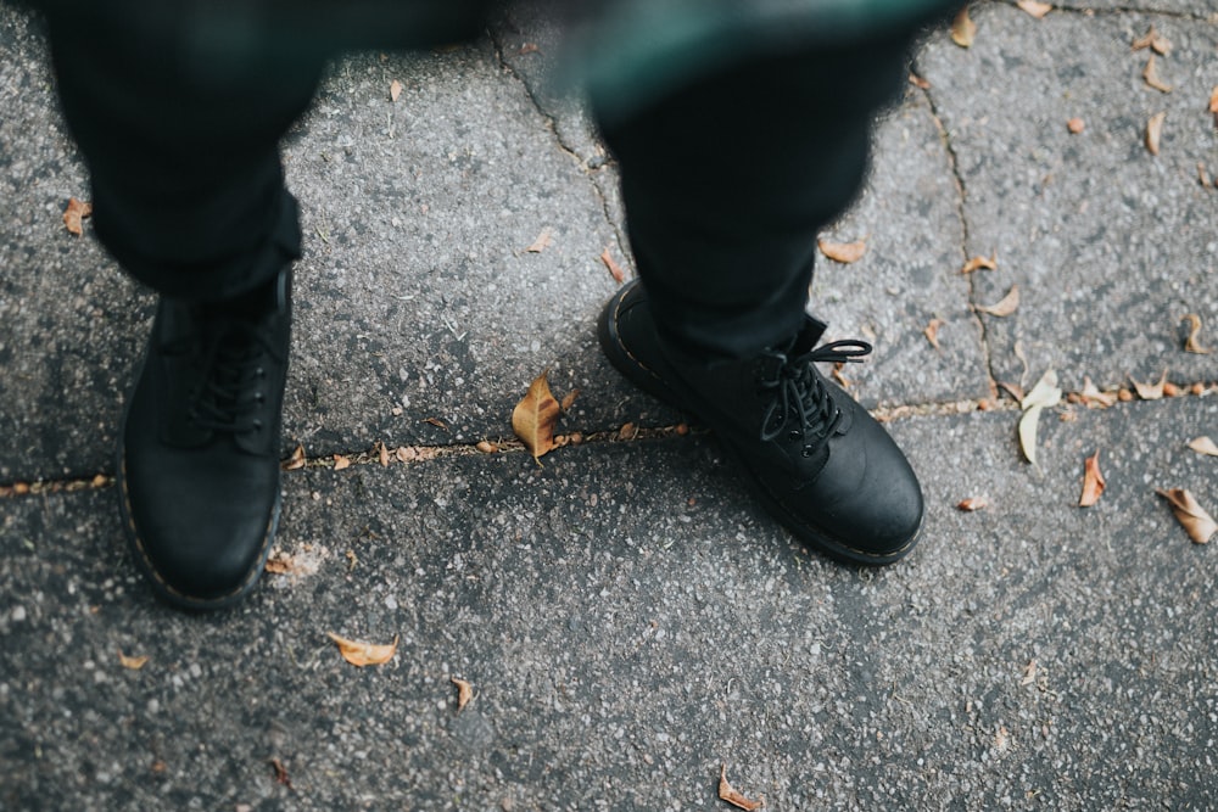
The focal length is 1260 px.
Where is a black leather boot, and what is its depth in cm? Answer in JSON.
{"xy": [206, 446], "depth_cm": 85.7}
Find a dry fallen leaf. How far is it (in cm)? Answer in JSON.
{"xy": [536, 418], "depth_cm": 96.5}
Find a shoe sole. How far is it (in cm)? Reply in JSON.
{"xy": [736, 455], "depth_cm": 97.7}
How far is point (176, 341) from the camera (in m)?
0.832
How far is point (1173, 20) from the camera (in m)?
1.256
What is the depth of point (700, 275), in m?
0.706
